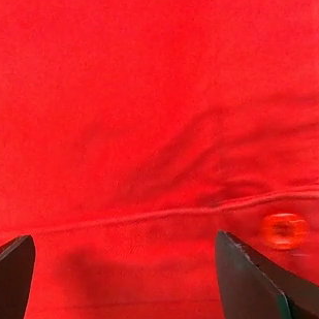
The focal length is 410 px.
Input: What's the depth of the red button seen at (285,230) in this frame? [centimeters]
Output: 15.1 cm.
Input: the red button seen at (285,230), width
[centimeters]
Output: 1.6 cm.
